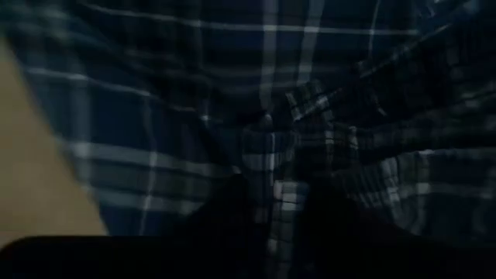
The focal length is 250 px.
Measured at the fingertips, my distance to the plaid shirt at pixel (283, 186) is 6 mm.
